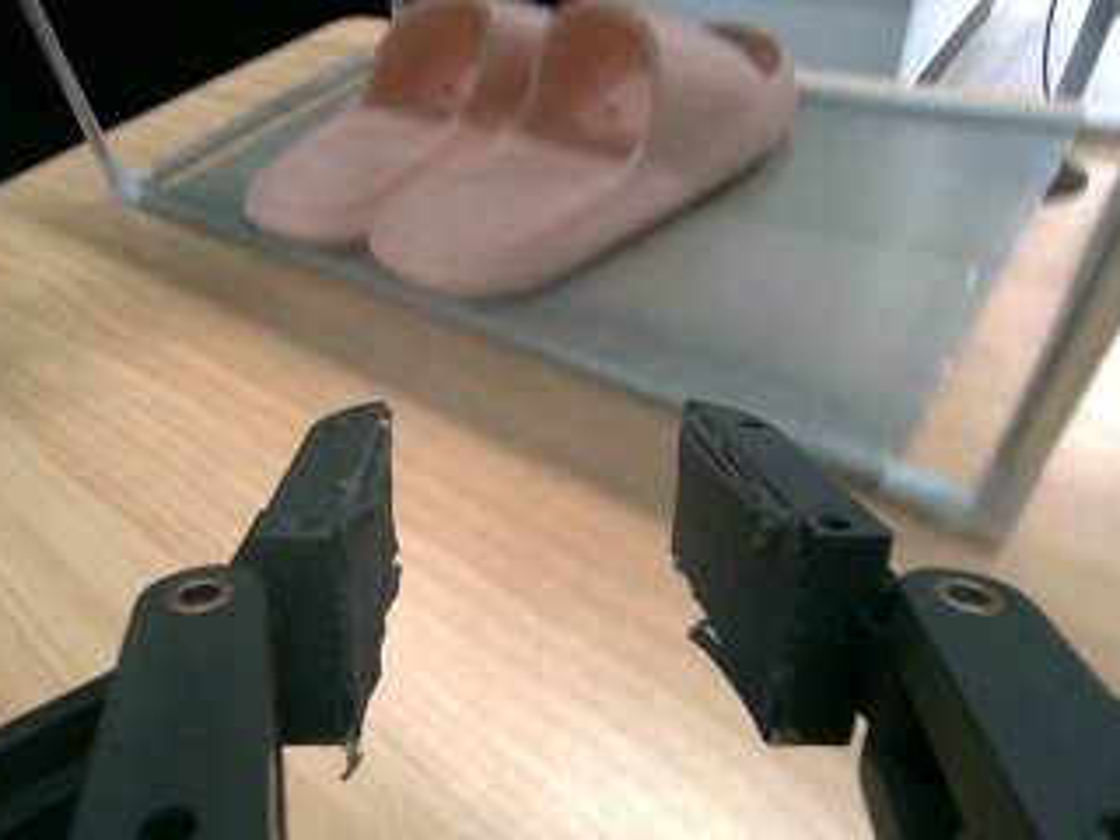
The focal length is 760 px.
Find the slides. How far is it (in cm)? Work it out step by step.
Location: (519, 134)
Edges: (292, 150), (771, 150)
Size in the image = 771 − 292 = 479 px
Actual size ≈ 24.2 cm
Depth = focal length × actual size ÷ size in the image = 760 × 24.2 ÷ 479 = 38.4 cm
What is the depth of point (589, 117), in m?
0.38
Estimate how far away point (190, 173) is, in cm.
47.6
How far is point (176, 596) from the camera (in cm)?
6.8
